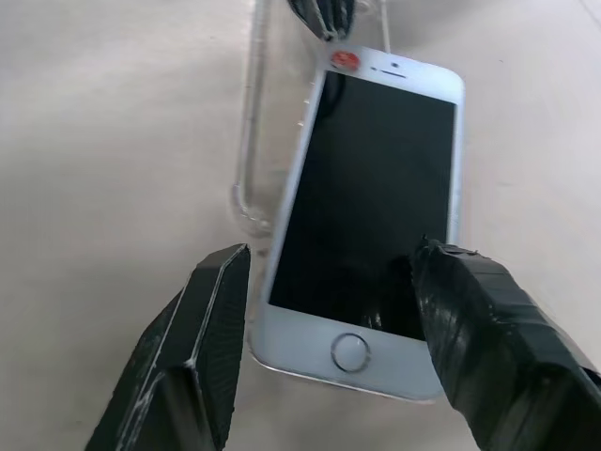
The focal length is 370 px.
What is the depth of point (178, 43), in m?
0.145
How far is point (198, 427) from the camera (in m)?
0.063
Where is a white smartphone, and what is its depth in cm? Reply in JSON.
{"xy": [399, 102], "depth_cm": 13.3}
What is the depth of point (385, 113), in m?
0.132
